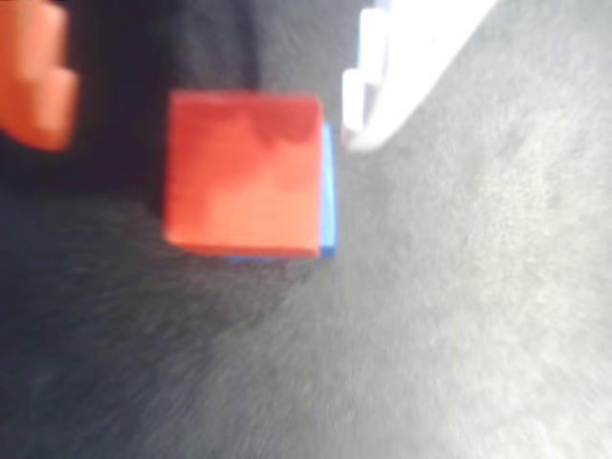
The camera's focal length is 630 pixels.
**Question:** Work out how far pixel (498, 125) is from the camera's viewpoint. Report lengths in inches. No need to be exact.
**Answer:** 8 inches

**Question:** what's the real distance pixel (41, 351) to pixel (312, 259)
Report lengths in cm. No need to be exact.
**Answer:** 9 centimeters

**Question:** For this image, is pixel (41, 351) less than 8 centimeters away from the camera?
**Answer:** no

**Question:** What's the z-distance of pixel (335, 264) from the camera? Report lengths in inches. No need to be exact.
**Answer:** 8 inches

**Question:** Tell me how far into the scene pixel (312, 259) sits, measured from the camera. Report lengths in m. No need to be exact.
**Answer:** 0.19 meters

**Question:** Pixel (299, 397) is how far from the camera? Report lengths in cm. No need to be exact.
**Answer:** 19 centimeters

